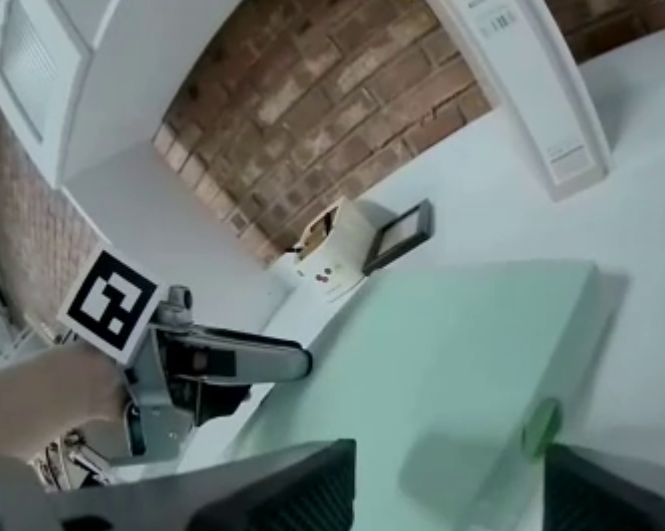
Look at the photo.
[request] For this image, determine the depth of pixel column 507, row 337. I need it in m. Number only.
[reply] 0.104
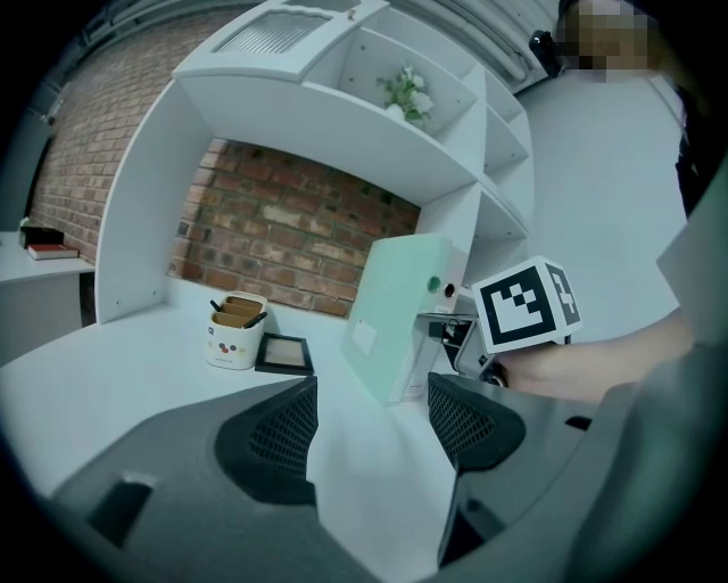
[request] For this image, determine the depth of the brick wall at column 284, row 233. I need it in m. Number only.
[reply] 0.476
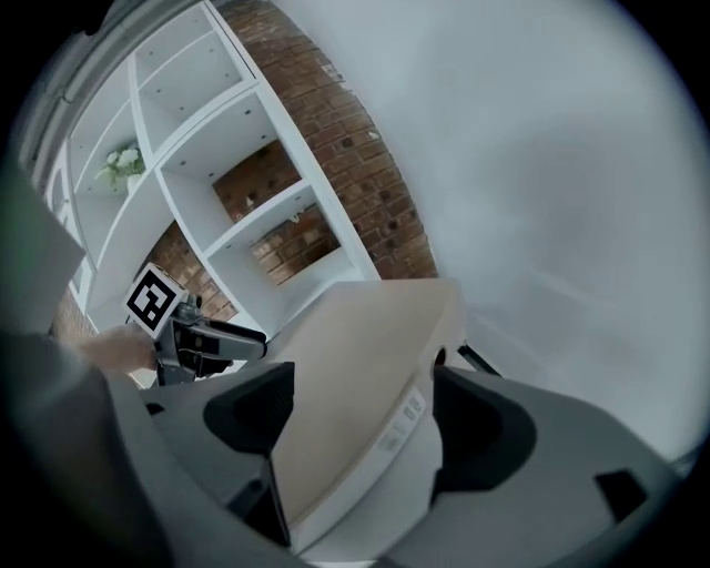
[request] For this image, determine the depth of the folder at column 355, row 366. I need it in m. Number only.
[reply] 0.133
